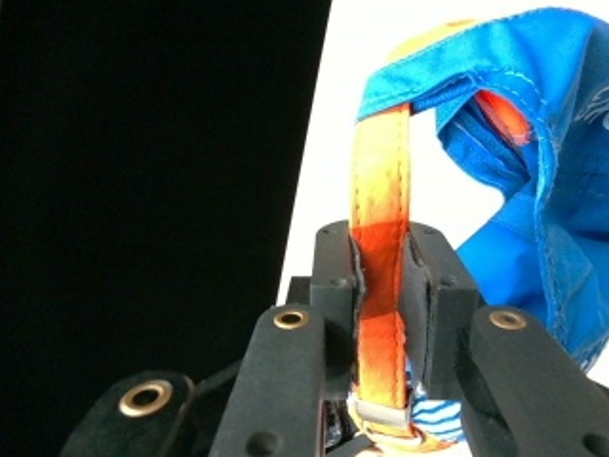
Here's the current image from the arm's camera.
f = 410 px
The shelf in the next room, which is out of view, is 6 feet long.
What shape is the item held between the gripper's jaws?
It is a long, narrow, flat strip.
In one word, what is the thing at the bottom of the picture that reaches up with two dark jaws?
Gripper
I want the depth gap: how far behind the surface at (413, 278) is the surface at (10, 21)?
78.2 centimetres
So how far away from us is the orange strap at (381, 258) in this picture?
10.8 centimetres
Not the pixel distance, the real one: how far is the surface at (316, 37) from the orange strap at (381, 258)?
124.2 centimetres
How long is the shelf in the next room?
6 feet long
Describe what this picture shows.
A dark gripper is holding an orange strap next to a blue fabric item on a white surface, with a black area on the left.
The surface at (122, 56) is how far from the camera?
97.3 centimetres
